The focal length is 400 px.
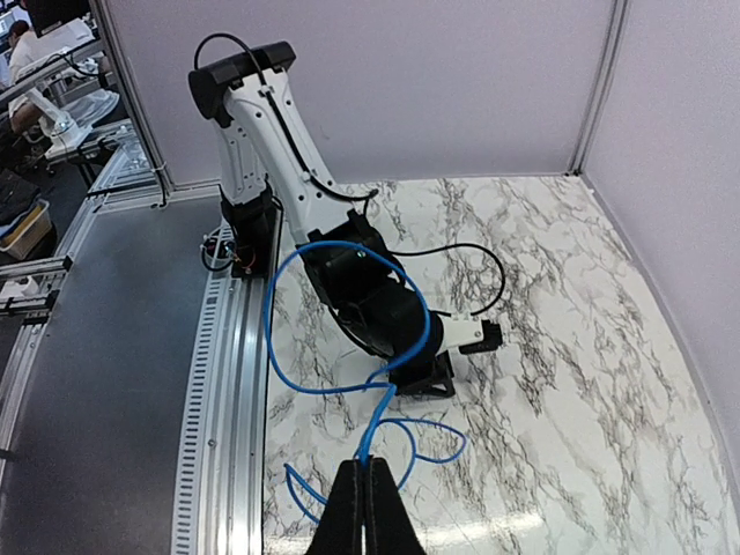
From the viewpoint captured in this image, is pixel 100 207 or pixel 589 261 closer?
pixel 589 261

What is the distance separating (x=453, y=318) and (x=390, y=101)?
0.534m

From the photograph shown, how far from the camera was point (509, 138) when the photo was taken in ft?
2.841

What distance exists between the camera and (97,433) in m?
0.502

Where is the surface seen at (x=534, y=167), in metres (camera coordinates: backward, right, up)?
(-0.929, 0.445, 0.274)

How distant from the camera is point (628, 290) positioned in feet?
2.088

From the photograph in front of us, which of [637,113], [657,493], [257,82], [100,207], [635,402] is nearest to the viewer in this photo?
[257,82]

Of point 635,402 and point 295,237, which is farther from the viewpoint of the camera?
point 635,402

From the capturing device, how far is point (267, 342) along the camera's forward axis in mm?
603

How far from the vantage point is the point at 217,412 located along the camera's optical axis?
0.532 metres

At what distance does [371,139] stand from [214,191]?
382 millimetres

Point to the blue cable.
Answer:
(347, 310)

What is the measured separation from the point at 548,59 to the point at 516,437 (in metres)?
0.749

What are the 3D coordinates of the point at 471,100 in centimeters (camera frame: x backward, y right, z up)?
(-79.1, 24.1, 38.0)

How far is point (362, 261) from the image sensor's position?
40.5 cm

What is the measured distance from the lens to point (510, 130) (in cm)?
84.9

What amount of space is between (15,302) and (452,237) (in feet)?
3.121

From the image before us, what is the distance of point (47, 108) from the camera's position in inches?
38.88
